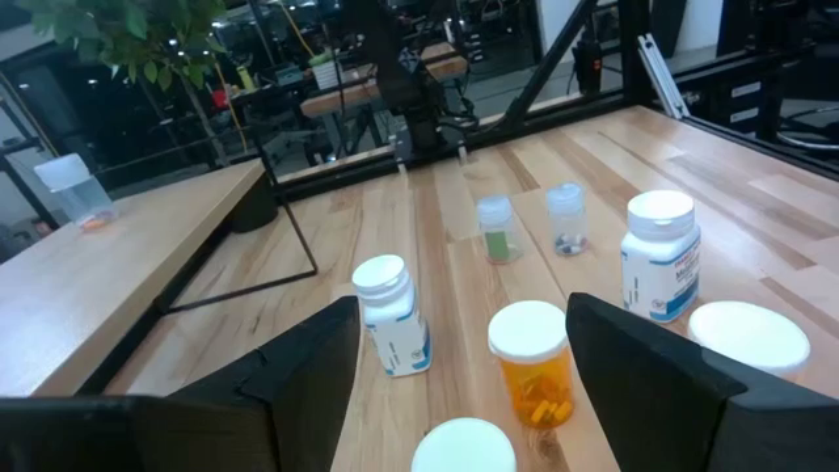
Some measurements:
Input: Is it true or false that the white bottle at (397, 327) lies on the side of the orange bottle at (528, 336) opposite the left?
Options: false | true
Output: false
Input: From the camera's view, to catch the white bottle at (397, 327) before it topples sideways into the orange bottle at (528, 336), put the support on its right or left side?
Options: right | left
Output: right
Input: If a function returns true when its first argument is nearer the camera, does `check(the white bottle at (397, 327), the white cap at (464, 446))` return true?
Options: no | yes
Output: no
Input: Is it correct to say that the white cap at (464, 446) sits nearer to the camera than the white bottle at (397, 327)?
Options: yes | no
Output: yes
